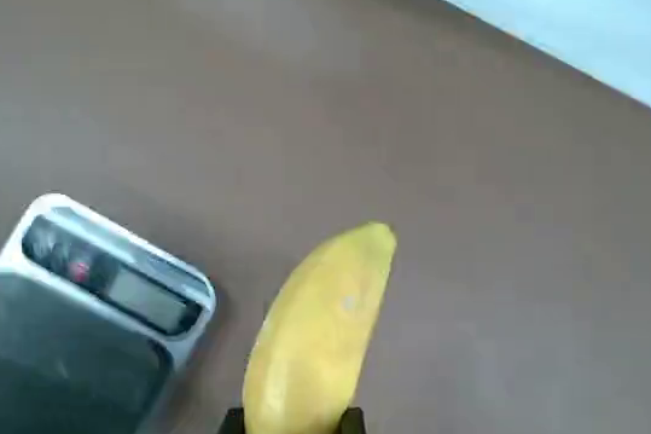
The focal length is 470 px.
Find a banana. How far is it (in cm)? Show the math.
Position in the image: (311, 359)
Opposite edges: (244, 374), (353, 396)
Size in pixels = √((353 - 244)² + (396 - 374)²) = 111 px
Actual size ≈ 3.4 cm
Distance from the camera = focal length · actual size / size in pixels = 470 · 3.4 / 111 = 14.4 cm
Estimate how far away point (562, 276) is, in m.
0.36
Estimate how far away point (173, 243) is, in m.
0.35
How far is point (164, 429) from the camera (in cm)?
33.3
